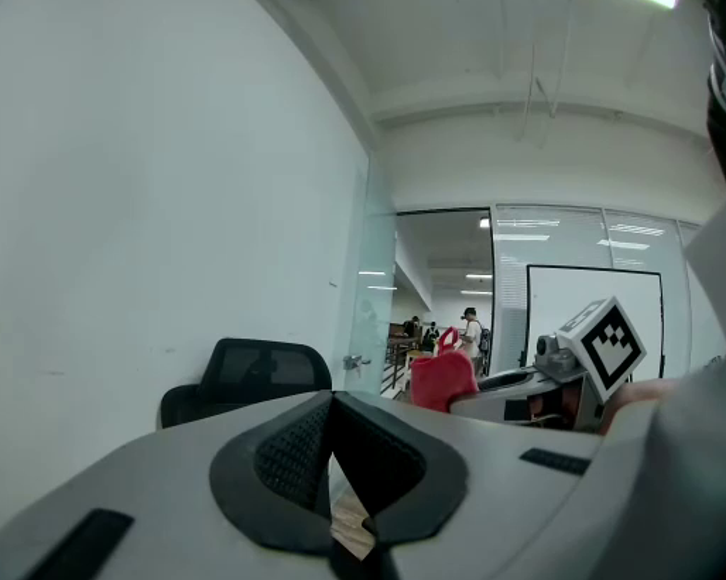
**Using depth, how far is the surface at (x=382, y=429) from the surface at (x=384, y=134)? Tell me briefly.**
I get 297.9 centimetres.

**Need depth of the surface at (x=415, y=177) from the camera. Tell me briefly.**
207.3 centimetres.

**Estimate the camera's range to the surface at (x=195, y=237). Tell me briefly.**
It's 46.0 centimetres away.

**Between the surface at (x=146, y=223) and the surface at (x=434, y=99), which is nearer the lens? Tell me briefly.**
the surface at (x=146, y=223)

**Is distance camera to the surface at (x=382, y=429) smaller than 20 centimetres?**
yes

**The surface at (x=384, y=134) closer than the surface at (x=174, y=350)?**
no

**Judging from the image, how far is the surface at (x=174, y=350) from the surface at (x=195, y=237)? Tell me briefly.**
31.0 centimetres

